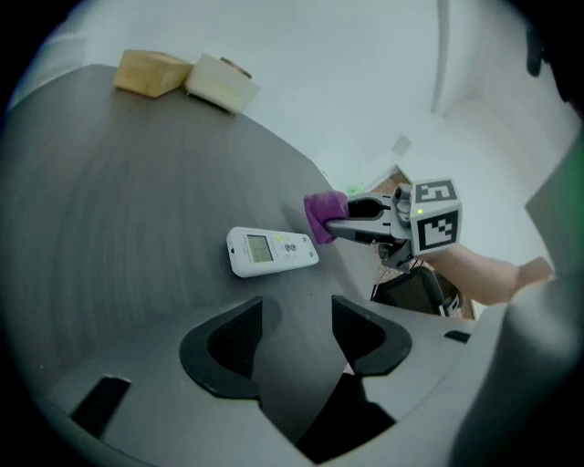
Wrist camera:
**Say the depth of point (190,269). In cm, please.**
9.3 cm

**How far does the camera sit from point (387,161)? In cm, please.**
129.6 cm

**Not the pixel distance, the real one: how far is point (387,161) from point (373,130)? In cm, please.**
60.0 cm

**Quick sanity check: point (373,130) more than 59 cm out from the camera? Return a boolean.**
true

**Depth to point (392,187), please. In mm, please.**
1435 mm

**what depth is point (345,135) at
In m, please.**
0.820 m

